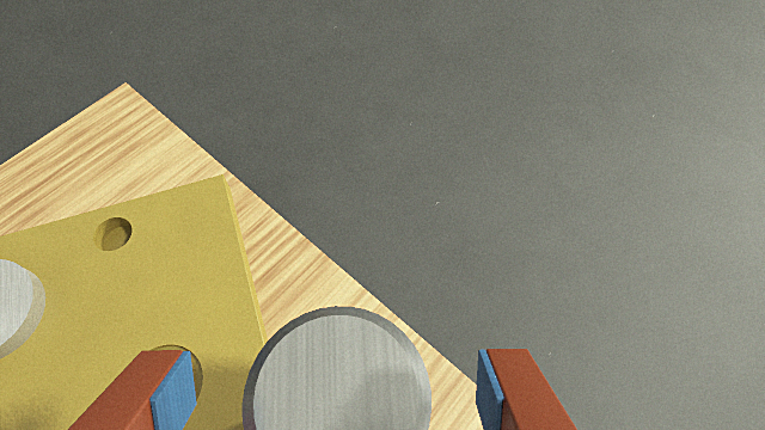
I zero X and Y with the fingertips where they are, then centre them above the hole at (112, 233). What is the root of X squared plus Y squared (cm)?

18 cm

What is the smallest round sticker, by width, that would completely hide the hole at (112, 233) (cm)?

2 cm

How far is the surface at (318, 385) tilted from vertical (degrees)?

90°

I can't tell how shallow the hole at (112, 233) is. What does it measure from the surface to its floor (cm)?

1 cm

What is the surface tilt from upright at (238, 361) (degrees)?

90°

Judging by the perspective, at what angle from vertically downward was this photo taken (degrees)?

28°

